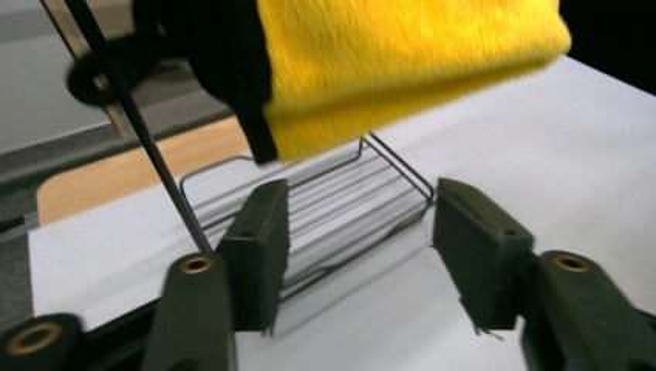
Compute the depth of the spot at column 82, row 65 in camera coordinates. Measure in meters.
Approximately 0.126 m
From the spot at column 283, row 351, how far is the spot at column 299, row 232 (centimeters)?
Approximately 10.9 cm
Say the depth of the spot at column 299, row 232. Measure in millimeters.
Approximately 327 mm
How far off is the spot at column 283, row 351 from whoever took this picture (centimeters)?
Approximately 25.4 cm
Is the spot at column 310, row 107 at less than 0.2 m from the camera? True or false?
True
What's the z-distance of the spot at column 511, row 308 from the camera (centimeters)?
Approximately 7.2 cm
